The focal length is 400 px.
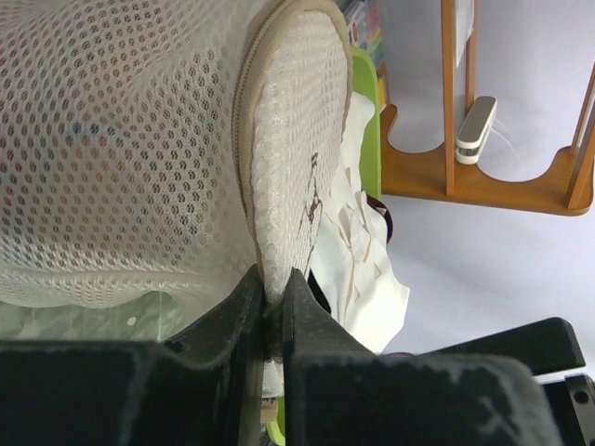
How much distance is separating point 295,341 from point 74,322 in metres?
0.229

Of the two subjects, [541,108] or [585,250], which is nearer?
[541,108]

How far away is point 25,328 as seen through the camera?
8.90 inches

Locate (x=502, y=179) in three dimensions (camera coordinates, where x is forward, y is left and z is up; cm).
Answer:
(50.3, -25.8, 5.4)

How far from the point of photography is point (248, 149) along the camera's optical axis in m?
0.120

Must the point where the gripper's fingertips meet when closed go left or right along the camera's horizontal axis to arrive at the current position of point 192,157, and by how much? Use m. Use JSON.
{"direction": "left", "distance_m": 0.027}

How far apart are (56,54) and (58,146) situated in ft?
0.097

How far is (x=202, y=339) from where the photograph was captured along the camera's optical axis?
0.078m

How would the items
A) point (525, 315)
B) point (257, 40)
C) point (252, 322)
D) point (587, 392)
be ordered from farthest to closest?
point (525, 315)
point (587, 392)
point (257, 40)
point (252, 322)

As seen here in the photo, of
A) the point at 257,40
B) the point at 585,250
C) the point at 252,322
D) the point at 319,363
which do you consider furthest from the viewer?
the point at 585,250

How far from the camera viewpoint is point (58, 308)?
242 millimetres

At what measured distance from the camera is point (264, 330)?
0.327 feet

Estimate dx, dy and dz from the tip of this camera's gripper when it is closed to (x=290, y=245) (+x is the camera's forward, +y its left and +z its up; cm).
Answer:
(-1.3, -0.4, 1.1)

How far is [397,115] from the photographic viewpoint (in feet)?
2.169

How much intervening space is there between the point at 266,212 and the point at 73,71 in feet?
0.251

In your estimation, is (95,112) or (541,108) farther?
(541,108)

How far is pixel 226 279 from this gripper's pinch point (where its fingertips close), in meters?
0.019

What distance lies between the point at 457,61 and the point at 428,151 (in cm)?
16.5

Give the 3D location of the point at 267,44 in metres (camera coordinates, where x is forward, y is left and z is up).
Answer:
(0.121, 0.009, 0.054)

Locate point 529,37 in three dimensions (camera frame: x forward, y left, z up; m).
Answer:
(0.549, -0.319, 0.255)

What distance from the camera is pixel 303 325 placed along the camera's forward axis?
87mm

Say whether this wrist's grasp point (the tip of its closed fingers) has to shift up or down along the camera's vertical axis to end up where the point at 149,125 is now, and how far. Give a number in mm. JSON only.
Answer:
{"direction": "up", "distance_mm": 49}

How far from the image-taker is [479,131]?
0.509 m

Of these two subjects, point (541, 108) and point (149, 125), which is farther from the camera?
point (541, 108)

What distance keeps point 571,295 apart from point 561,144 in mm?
262

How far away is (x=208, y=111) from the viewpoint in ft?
0.407
